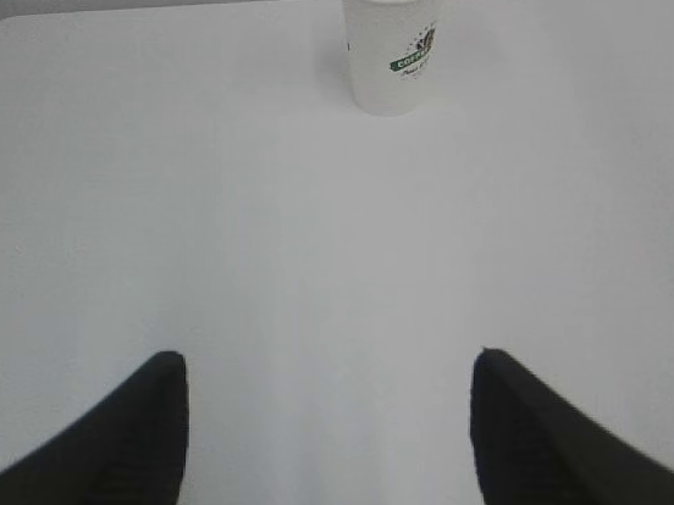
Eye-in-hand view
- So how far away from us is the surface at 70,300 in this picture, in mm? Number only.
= 410
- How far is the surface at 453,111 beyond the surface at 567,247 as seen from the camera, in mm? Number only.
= 87
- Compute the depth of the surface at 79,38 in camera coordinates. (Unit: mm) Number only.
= 594
